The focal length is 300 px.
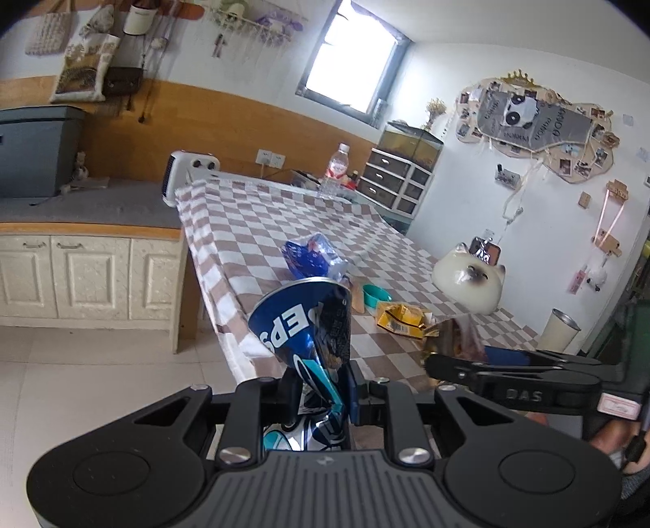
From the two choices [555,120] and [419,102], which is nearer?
[555,120]

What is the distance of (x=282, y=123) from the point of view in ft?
4.83

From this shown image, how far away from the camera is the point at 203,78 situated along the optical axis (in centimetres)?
112.7

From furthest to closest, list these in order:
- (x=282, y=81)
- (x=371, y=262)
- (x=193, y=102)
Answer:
(x=282, y=81)
(x=193, y=102)
(x=371, y=262)

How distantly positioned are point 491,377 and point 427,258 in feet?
2.34

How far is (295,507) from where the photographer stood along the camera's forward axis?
1.80 inches

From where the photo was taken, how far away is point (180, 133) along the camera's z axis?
1242 millimetres

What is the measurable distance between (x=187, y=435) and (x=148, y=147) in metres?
1.60

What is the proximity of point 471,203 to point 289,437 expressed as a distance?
148.6cm

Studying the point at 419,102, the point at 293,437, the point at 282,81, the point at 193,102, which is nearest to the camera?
the point at 293,437

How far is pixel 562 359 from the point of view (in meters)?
0.20

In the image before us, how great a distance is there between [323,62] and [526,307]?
1709 mm

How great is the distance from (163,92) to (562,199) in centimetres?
186.7

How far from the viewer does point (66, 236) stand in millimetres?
770

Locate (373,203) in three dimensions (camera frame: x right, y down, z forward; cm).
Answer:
(25.7, -49.0, 153.0)

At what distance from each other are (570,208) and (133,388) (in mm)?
1830

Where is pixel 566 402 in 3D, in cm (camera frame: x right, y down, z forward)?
(15.5, 6.8, 13.9)

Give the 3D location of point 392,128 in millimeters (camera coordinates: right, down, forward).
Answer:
(376, -939, 1473)

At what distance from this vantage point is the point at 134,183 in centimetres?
118.3

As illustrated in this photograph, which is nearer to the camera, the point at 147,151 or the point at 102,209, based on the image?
the point at 102,209

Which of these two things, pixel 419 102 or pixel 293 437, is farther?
pixel 419 102

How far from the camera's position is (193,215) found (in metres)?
0.55

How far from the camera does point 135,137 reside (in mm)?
1125
